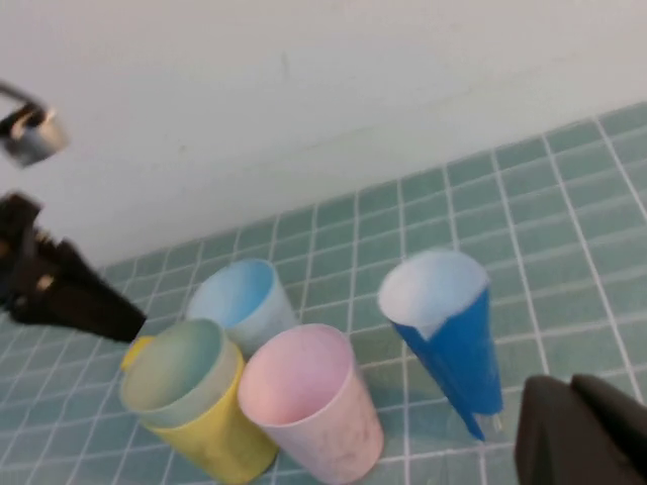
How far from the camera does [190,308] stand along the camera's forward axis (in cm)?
47.8

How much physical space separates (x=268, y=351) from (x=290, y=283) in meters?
0.158

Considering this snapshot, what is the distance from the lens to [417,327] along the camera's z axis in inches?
11.75

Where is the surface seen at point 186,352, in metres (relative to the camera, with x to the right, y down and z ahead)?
(-0.087, 0.068, 0.414)

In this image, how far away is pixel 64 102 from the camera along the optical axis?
0.580 meters

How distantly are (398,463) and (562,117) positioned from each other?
1.111ft

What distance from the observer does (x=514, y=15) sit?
1.587ft

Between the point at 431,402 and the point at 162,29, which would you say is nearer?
the point at 431,402

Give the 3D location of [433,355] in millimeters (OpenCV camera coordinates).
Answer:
(59, 52, 306)

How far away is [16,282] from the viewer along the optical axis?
32.8 cm

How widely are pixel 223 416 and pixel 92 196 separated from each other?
370mm

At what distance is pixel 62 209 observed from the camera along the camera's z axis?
26.38 inches

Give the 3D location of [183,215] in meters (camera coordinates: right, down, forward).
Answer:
(-0.142, -0.038, 0.655)

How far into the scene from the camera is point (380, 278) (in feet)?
1.633

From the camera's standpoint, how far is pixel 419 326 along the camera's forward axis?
0.980 ft

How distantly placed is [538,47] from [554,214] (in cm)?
14.0

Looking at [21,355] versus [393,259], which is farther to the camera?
[21,355]

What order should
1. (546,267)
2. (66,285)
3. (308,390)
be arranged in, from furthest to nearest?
(546,267), (308,390), (66,285)

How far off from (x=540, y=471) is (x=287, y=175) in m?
0.524

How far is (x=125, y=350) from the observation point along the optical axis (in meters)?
0.572

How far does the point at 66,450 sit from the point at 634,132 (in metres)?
0.528

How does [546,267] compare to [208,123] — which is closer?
[546,267]

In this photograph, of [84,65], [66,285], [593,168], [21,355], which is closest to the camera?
[66,285]
